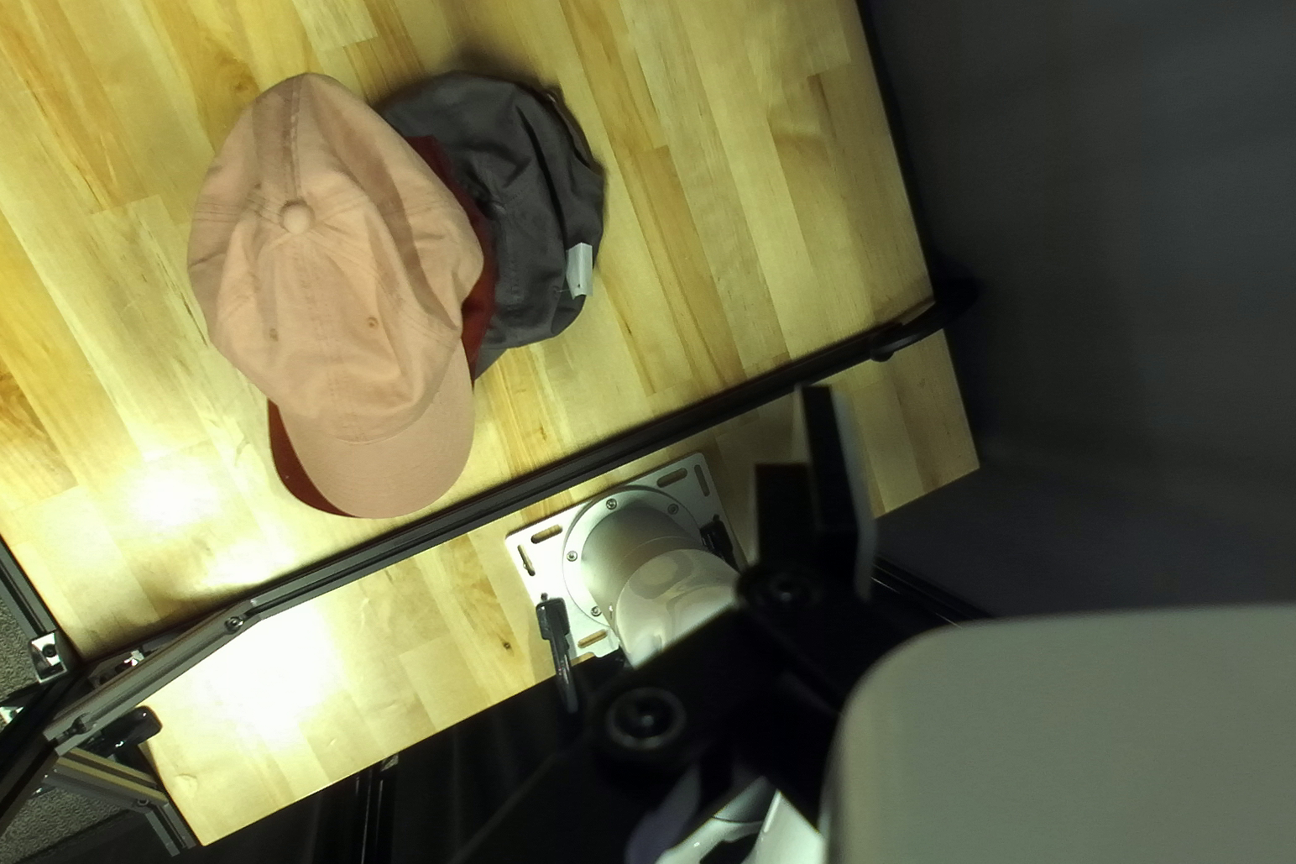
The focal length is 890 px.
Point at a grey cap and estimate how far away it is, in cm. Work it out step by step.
Pixel: (505, 133)
Edge pixels: (464, 73), (561, 331)
Span in pixels = √((561 - 464)² + (331 - 73)²) = 276 px
True span ≈ 18.7 cm
Depth = focal length × true span / span in pixels = 890 × 18.7 / 276 = 60.3 cm
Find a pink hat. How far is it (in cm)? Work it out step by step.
Pixel: (332, 238)
Edge pixels: (242, 371), (465, 214)
Span in pixels = √((465 - 242)² + (371 - 214)²) = 273 px
True span ≈ 16.6 cm
Depth = focal length × true span / span in pixels = 890 × 16.6 / 273 = 54.1 cm
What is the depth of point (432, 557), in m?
0.714
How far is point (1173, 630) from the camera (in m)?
0.076
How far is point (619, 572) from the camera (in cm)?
60.9
